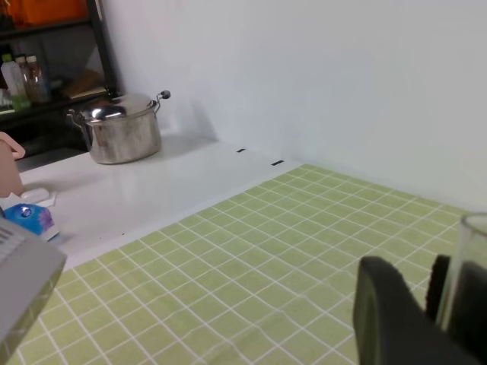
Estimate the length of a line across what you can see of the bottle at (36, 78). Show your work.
Physical size ≈ 15.7 cm
Edge pixels: (32, 55), (41, 102)
Size in pixels = √((41 - 32)² + (102 - 55)²) = 48 px
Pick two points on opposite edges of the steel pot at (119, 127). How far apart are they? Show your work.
Physical size ≈ 16.0 cm
Edge pixels: (118, 97), (127, 161)
Size in pixels = √((127 - 118)² + (161 - 97)²) = 65 px
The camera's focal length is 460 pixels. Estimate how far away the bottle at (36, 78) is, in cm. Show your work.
Distance from the camera = focal length × physical size / size in pixels = 460 × 15.7 / 48 = 150.5 cm
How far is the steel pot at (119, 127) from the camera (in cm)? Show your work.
Distance from the camera = focal length × physical size / size in pixels = 460 × 16.0 / 65 = 113.2 cm
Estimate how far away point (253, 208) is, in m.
0.831
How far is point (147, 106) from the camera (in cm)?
114.4
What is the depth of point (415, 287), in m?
0.585
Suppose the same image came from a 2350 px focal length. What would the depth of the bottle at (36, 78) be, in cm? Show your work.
Distance from the camera = focal length × physical size / size in pixels = 2350 × 15.7 / 48 = 768.6 cm
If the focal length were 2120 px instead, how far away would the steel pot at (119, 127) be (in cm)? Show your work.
Distance from the camera = focal length × physical size / size in pixels = 2120 × 16.0 / 65 = 521.8 cm
